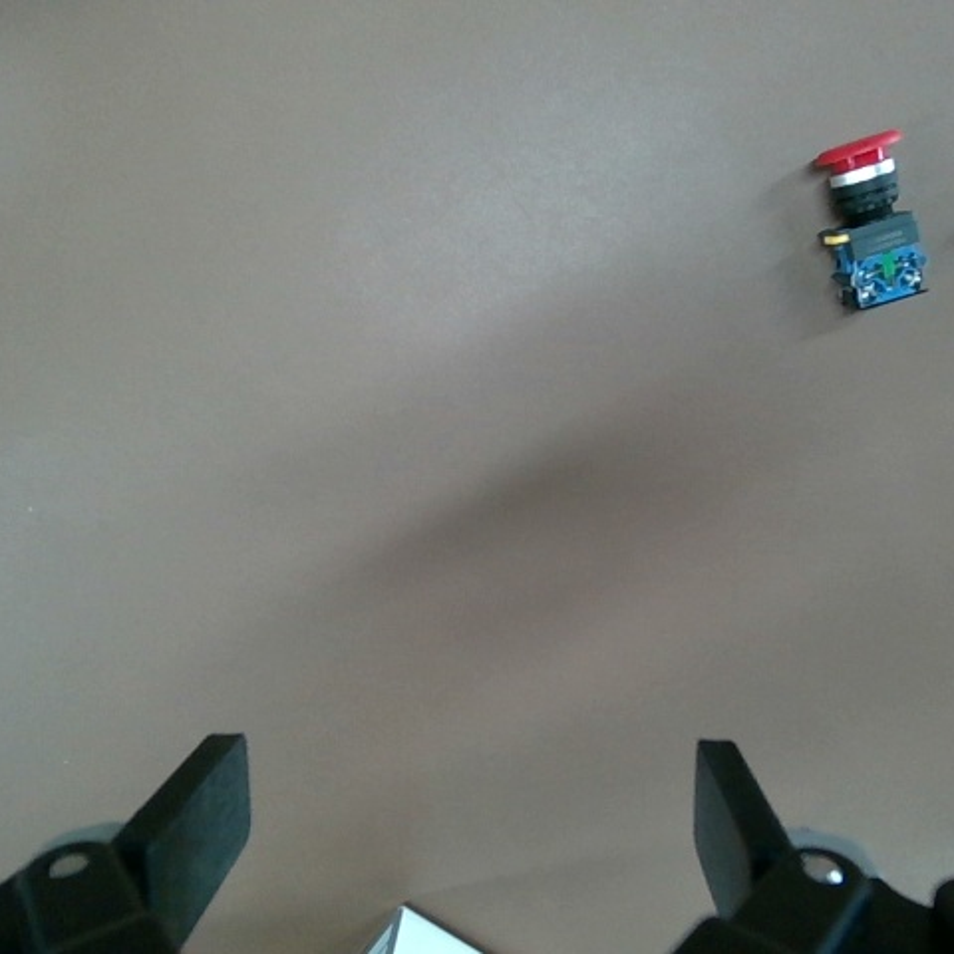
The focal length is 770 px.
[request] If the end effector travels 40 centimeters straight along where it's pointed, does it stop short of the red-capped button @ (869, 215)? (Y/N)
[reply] N
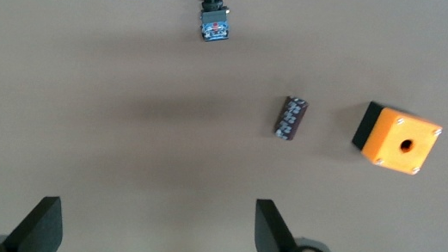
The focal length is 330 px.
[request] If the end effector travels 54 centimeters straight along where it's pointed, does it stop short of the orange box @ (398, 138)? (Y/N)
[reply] N
